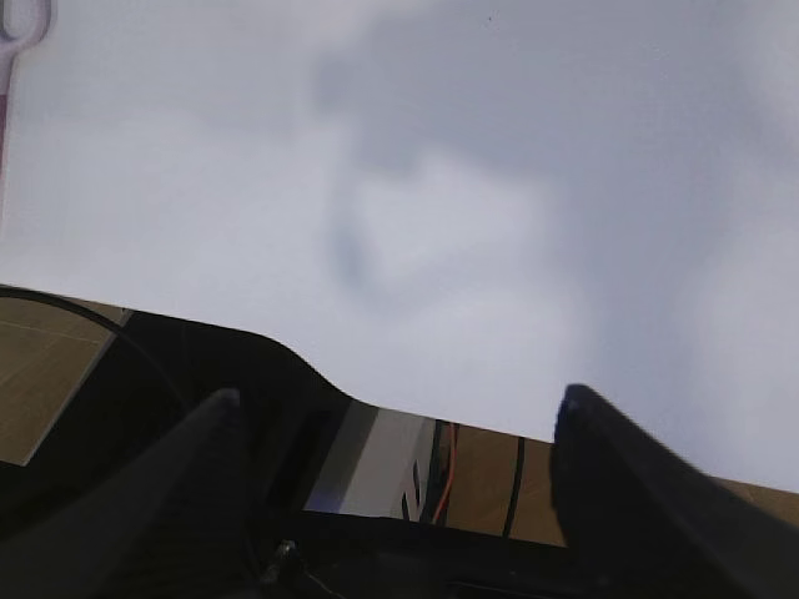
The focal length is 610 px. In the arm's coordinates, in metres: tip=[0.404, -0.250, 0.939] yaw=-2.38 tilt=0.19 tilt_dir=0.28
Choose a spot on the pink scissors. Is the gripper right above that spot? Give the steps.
Pink scissors: at (13, 46)
Going straight down, the gripper lands at: (446, 222)
Error right in the image ≈ -0.183 m
Error up in the image ≈ 0.068 m
Image right, in the arm's axes = (cos(yaw), sin(yaw)) = (cos(-2.38), sin(-2.38)) = (-0.724, -0.690)
Image up, in the arm's axes = (-sin(yaw), cos(yaw)) = (0.690, -0.724)
Move = error right · image right + error up · image up = -0.183 · (-0.724, -0.690) + 0.068 · (0.690, -0.724) = (0.179, 0.077) m
New position = tip + move = (0.404, -0.250) + (0.179, 0.077) = (0.583, -0.173) m
Length of the move = √(0.179² + 0.077²) = 0.195 m
Lined up (within 0.02 m)? 0.195 ≥ 0.02, so no
